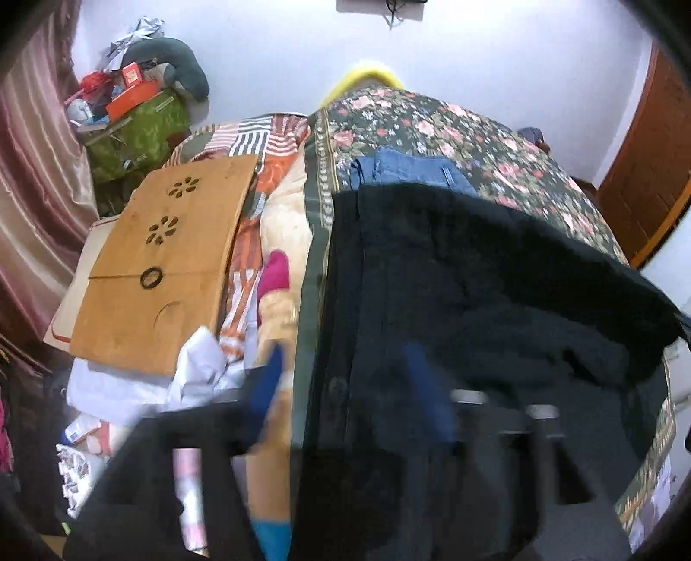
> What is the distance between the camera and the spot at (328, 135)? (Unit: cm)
52.9 cm or so.
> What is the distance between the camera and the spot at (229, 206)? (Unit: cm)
45.6 cm or so.
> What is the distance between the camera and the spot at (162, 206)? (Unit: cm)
45.6 cm or so.
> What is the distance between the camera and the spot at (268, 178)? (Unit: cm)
63.8 cm or so.
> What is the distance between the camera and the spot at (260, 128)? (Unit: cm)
71.6 cm or so.
